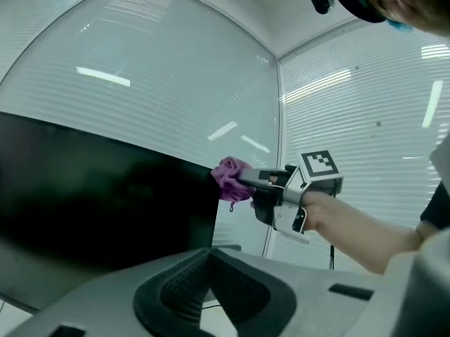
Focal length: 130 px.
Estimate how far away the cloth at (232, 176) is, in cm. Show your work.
Real span ≈ 9.9 cm
Edges: (226, 157), (241, 201)
Span in pixels = √((241 - 226)² + (201 - 157)²) = 46 px
Distance = focal length · real span / span in pixels = 130 · 9.9 / 46 = 28.0 cm
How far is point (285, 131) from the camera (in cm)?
70.6
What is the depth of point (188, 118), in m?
0.43
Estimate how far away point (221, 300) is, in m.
0.09
